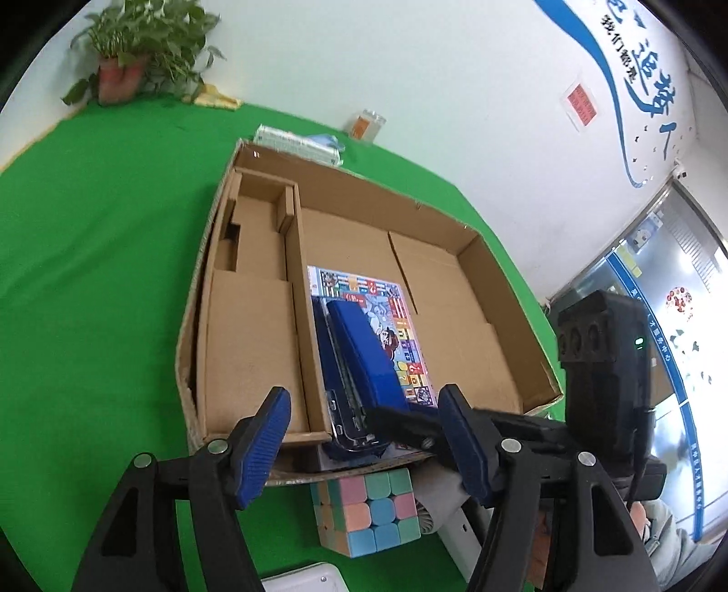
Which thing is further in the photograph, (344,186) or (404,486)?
(344,186)

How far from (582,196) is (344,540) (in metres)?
1.954

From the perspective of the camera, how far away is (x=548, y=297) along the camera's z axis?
7.371ft

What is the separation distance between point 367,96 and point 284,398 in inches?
36.46

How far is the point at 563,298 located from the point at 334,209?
8.852ft

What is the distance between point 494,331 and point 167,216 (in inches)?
20.37

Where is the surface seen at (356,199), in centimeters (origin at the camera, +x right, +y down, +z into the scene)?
(-1.0, -17.2, 39.1)

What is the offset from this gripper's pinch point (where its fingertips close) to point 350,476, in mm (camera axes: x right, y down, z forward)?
(-8, 73, 37)

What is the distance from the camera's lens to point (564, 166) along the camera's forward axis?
1.031 meters

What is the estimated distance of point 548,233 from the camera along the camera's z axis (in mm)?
1461

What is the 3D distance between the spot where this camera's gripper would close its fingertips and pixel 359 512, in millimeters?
103

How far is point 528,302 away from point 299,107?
2.860 ft

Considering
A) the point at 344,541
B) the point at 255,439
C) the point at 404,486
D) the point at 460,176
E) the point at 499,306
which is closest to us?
the point at 255,439

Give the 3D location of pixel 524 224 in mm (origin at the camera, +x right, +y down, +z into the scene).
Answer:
(923, -522, 1356)

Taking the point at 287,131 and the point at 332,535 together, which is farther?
the point at 287,131

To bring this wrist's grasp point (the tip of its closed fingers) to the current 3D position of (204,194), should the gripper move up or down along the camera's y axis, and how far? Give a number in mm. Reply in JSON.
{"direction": "up", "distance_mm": 196}

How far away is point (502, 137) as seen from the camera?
878mm

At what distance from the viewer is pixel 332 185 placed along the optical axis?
362mm

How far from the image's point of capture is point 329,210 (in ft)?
1.294

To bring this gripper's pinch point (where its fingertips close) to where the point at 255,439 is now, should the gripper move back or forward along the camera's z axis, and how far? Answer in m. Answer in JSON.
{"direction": "back", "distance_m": 0.051}

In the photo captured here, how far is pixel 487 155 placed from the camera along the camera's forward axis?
0.951 m

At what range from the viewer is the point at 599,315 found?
12.2 cm

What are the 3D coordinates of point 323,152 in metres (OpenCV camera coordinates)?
(-0.079, -0.326, 0.489)

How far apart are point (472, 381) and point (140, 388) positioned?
0.359 m

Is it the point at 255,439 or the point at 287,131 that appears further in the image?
the point at 287,131

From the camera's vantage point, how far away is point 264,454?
3.22 inches

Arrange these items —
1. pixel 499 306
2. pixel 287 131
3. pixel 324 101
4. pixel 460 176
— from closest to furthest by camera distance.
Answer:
pixel 499 306 → pixel 287 131 → pixel 324 101 → pixel 460 176
